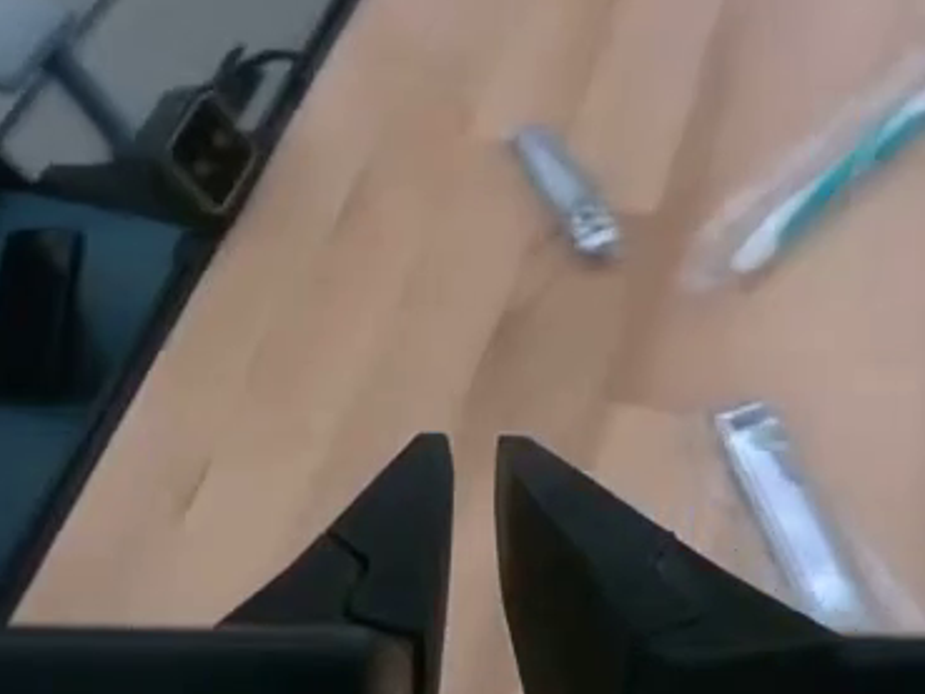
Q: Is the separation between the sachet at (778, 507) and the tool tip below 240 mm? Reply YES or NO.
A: YES
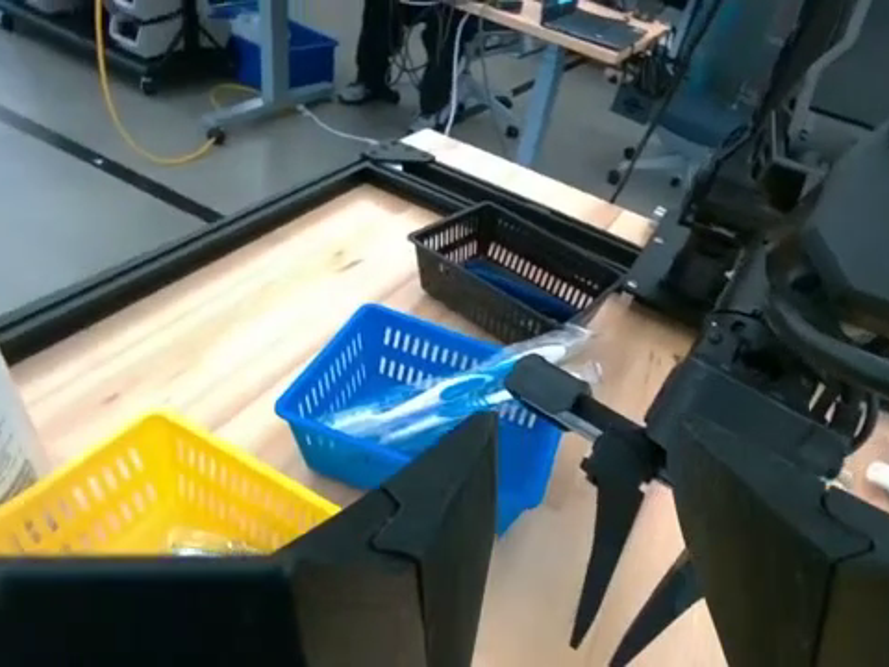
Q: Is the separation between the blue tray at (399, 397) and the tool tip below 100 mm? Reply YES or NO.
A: NO
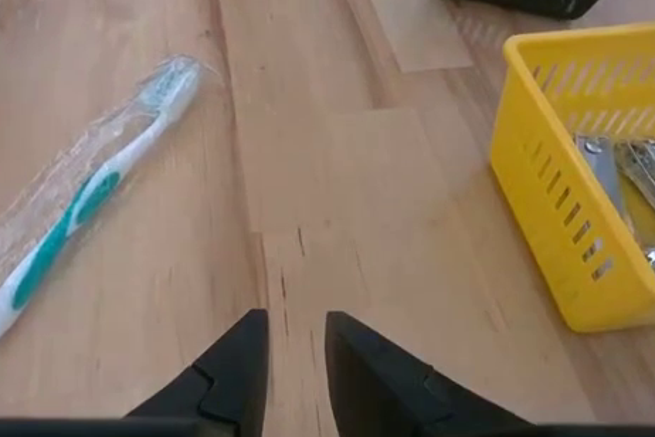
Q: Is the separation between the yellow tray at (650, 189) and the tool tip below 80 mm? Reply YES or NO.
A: NO
